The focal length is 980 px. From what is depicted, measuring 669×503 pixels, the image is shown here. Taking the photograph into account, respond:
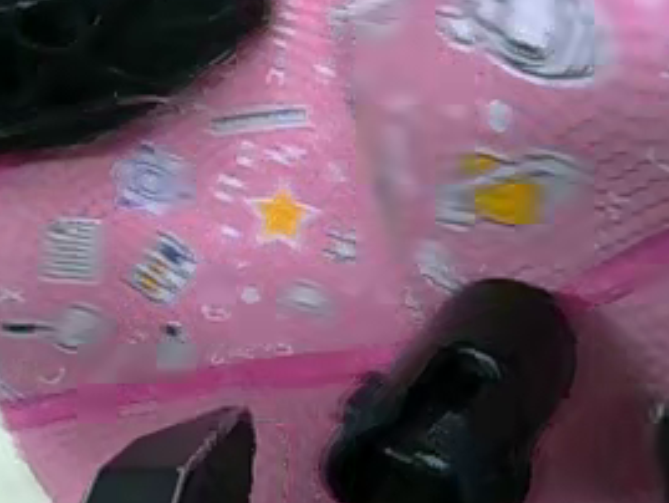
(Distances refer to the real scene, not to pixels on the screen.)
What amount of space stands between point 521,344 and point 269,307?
0.048 metres

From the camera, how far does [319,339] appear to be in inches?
4.89

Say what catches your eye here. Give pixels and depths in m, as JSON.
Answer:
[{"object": "black hose fitting", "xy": [451, 399], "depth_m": 0.084}]

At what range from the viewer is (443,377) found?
85mm

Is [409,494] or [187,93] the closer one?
[409,494]

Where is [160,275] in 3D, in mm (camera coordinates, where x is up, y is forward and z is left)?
(-3, 131, 23)

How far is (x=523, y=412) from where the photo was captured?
85mm

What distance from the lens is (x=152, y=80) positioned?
0.413 feet

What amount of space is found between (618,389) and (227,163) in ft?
0.185

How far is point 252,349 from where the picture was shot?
0.128 metres

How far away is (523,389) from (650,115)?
0.028 m

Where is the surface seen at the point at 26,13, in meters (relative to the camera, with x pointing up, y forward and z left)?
(0.027, 0.120, 0.036)

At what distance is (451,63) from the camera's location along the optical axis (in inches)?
4.18

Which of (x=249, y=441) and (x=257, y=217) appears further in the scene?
(x=257, y=217)

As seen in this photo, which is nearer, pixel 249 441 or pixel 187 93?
pixel 249 441

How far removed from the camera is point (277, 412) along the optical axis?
0.418 feet

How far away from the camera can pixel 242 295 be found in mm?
128

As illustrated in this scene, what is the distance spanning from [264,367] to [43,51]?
47mm
